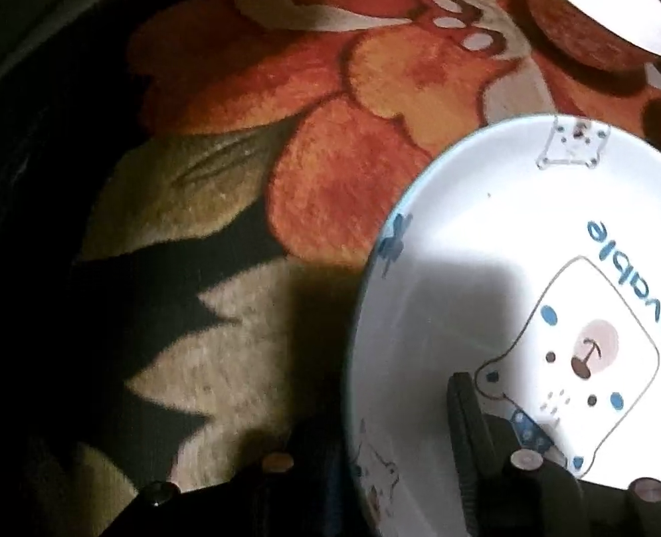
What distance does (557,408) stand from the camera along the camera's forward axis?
122mm

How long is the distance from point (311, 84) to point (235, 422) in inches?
5.80

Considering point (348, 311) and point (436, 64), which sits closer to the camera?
point (348, 311)

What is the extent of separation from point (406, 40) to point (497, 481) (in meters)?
0.205

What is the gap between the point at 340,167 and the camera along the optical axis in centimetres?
16.6

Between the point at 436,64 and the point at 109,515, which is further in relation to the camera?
the point at 436,64

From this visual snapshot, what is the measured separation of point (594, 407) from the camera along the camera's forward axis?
0.122 meters

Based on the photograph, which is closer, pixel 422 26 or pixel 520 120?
pixel 520 120

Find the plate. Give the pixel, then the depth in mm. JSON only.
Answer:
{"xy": [556, 304], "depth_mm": 133}

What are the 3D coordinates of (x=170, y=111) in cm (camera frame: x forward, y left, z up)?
(17.2, 7.8, 7.2)

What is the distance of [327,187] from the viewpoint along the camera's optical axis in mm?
163

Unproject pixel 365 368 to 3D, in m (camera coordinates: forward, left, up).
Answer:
(0.106, -0.009, -0.026)

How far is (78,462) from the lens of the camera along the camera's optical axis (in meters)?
0.126

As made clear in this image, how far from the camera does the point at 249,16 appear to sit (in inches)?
7.62

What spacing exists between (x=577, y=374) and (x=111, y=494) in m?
0.183

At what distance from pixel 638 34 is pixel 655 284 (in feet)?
0.575

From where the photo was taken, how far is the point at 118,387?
13.7 centimetres

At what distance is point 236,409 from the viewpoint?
0.137 m
